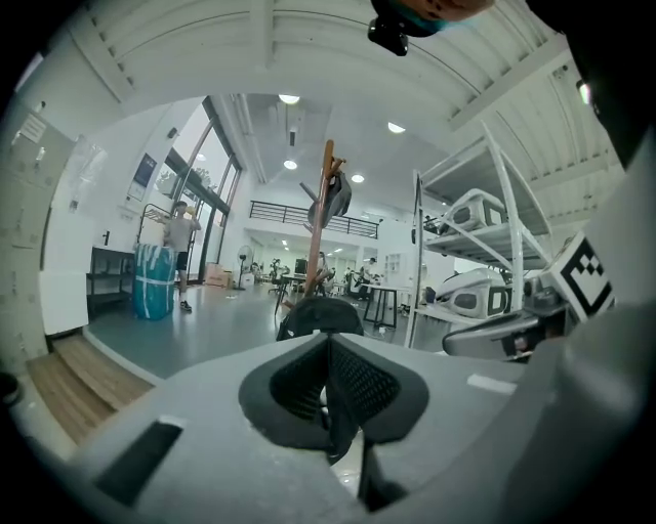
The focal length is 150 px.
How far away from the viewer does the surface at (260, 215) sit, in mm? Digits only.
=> 5936
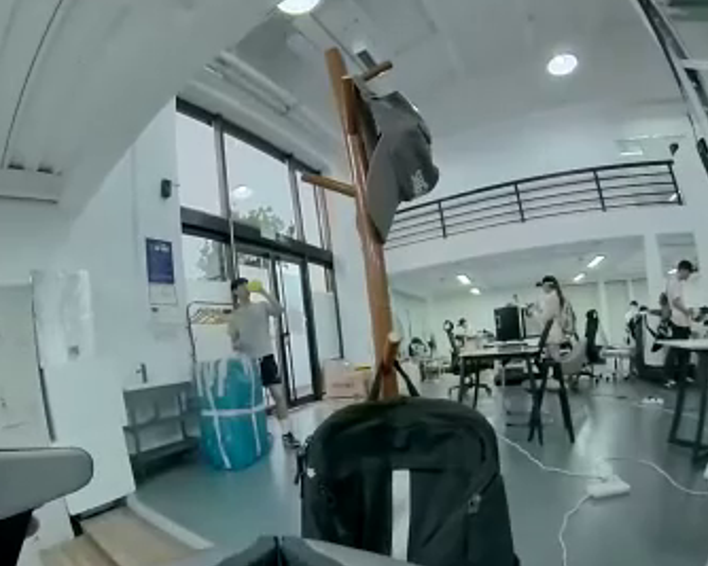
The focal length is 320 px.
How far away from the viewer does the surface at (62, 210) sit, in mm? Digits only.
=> 2036
